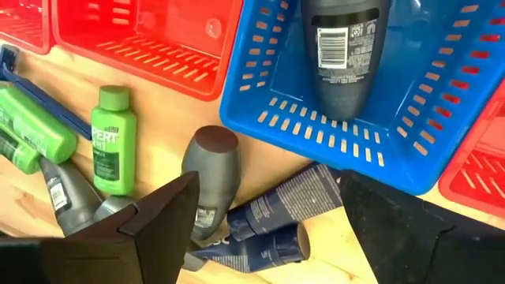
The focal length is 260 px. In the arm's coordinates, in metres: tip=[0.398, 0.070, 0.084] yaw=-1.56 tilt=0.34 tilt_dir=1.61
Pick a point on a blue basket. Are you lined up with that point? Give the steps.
Blue basket: pixel (439, 77)
Spot straight below the gripper: (291, 156)
Offset right in the picture ≈ 0.070 m
Offset up in the picture ≈ 0.040 m
Picture right, in the arm's axes = (cos(yaw), sin(yaw)) = (cos(-1.56), sin(-1.56)) = (0.011, -1.000)
Picture up, in the arm's axes = (-sin(yaw), cos(yaw)) = (1.000, 0.011)
Move = offset right × picture right + offset up × picture up = 0.070 × (0.011, -1.000) + 0.040 × (1.000, 0.011) = (0.041, -0.070) m
New position = tip + move = (0.398, 0.070) + (0.041, -0.070) = (0.439, 0.000) m
Length of the move = √(0.041² + (-0.070)²) = 0.081 m
Lined up (within 0.02 m)? 0.081 ≥ 0.02, so no
